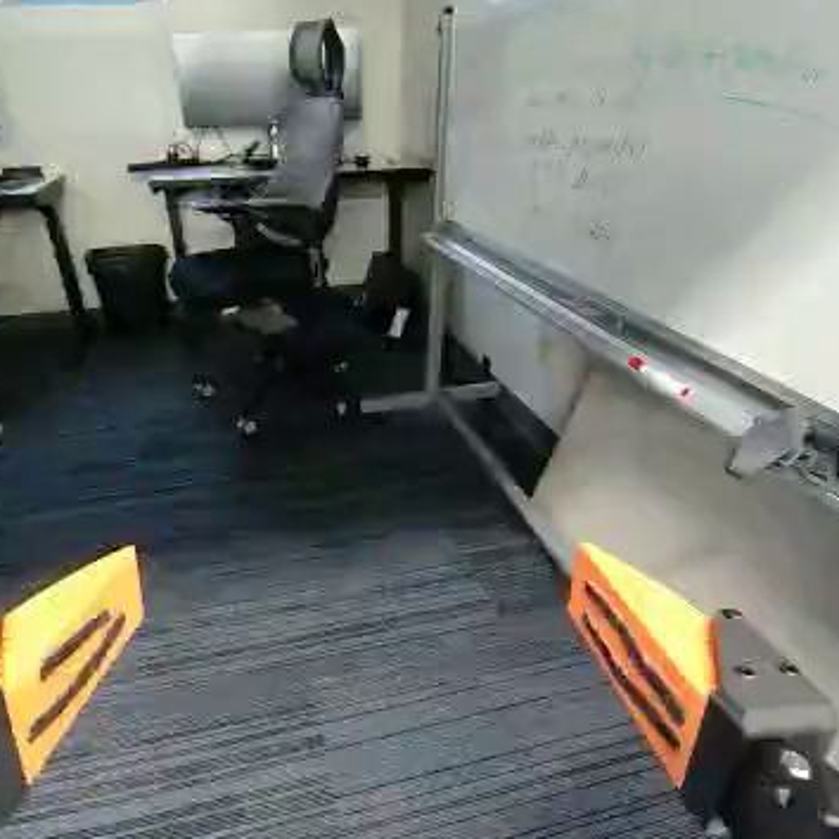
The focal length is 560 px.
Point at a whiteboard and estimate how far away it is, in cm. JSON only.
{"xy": [799, 103], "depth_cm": 64.6}
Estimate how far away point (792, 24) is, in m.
0.636
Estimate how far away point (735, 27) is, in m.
0.706
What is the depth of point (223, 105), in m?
2.568
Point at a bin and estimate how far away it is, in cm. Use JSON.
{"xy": [129, 287], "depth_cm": 274.6}
